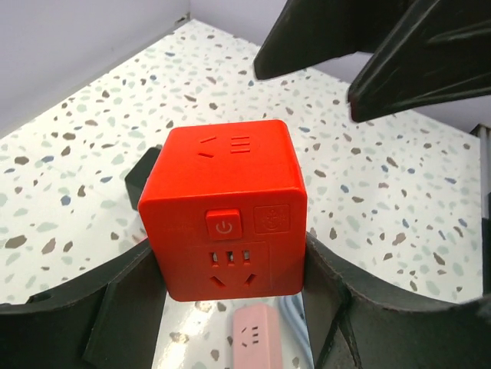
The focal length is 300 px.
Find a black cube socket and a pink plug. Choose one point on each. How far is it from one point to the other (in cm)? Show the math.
Black cube socket: at (135, 180), depth ≈ 32.5 cm
Pink plug: at (256, 322), depth ≈ 30.2 cm
Gap in the image plane ≈ 19.5 cm
Depth gap = 32.5 - 30.2 = 2.3 cm
Distance = √(gap in the image plane² + depth gap²) = √(19.5² + 2.3²) = 19.6 cm
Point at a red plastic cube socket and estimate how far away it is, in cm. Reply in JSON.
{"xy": [222, 207], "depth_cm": 10.3}
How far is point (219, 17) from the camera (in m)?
0.737
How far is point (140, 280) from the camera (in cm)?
10.1
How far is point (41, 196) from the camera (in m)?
0.389
